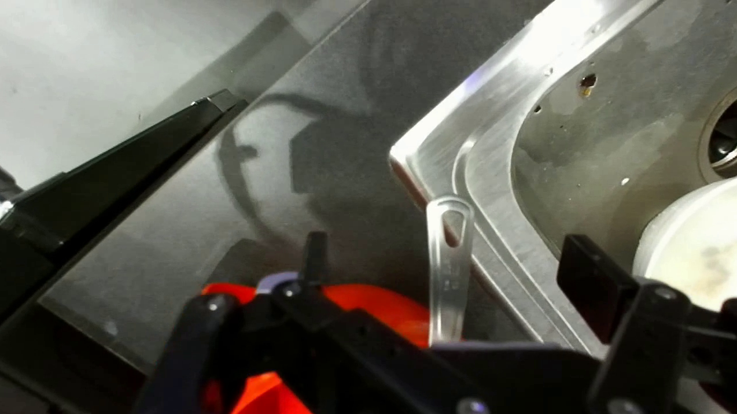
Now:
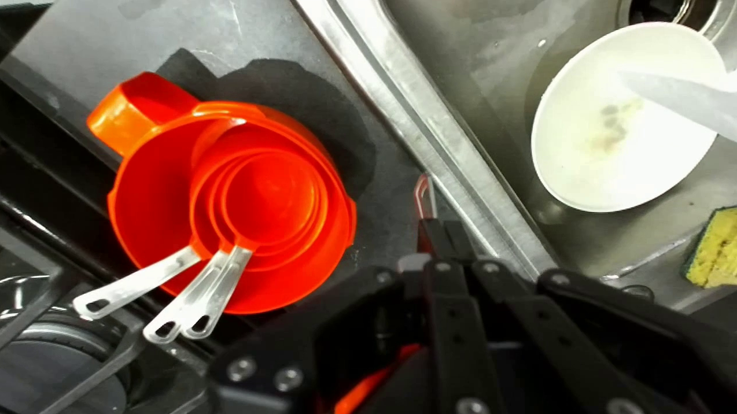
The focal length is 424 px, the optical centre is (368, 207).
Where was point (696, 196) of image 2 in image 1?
out of view
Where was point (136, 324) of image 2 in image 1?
out of view
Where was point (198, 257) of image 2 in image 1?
out of view
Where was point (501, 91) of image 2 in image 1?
[583, 230]
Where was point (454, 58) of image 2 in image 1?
[536, 201]
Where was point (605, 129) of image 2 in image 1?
[707, 271]
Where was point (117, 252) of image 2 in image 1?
out of view
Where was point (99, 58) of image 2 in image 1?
[176, 274]
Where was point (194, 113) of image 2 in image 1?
hidden
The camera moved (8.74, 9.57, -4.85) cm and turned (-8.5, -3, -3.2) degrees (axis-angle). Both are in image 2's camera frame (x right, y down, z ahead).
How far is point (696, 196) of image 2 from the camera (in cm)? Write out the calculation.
In image 1: out of view, so can't triangulate
Depth ≈ 40.2 cm
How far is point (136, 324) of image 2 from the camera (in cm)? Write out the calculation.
In image 1: out of view, so can't triangulate
Depth ≈ 28.5 cm
